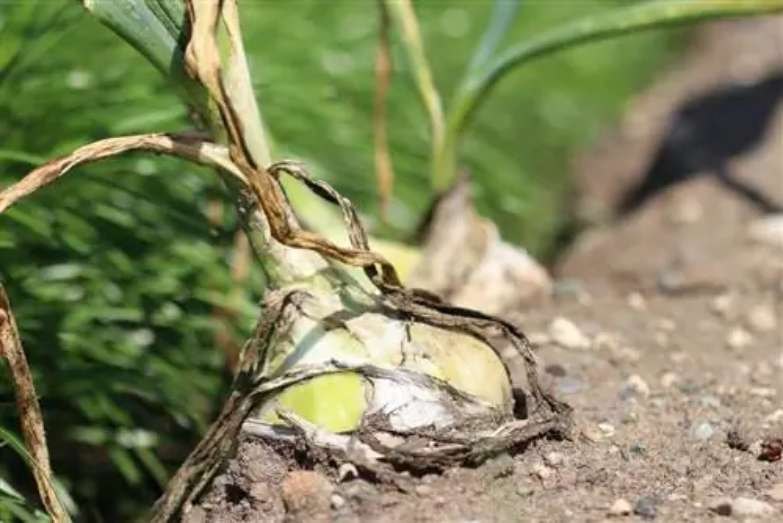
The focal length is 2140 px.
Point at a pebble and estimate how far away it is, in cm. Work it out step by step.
Location: (741, 508)
Edges: (710, 506), (774, 509)
Span in pixels = √((774 - 710)² + (509 - 506)²) = 64 px
True span ≈ 1.8 cm
Distance from the camera = focal length · true span / span in pixels = 2140 · 1.8 / 64 = 60.2 cm
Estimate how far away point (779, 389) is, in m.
0.730
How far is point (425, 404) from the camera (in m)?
0.626
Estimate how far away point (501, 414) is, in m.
0.643
